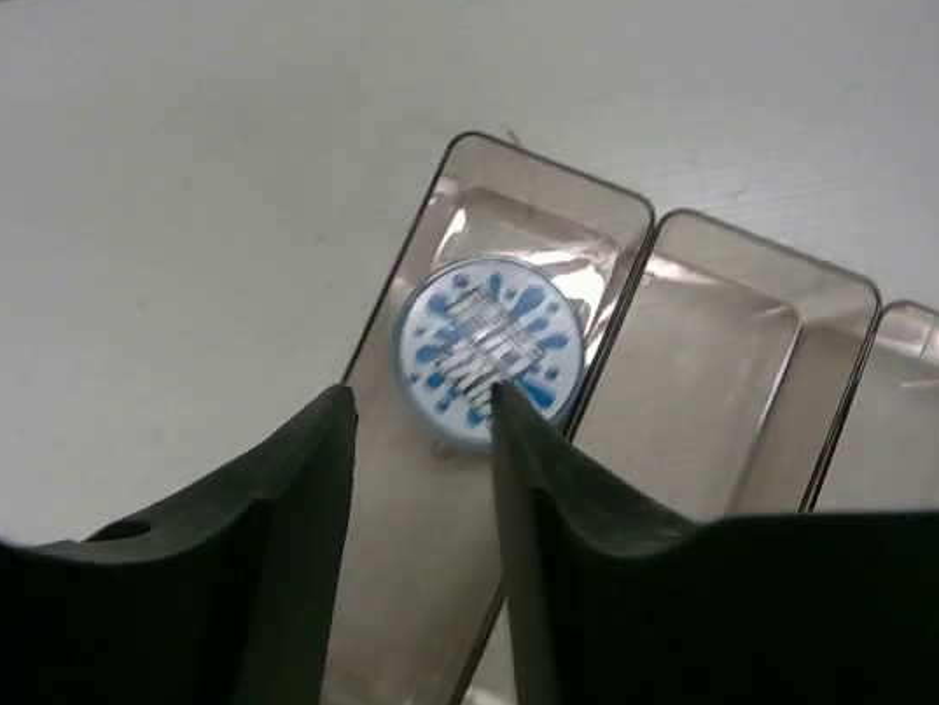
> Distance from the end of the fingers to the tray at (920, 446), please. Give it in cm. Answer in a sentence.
The separation between the fingertips and the tray at (920, 446) measures 24.5 cm.
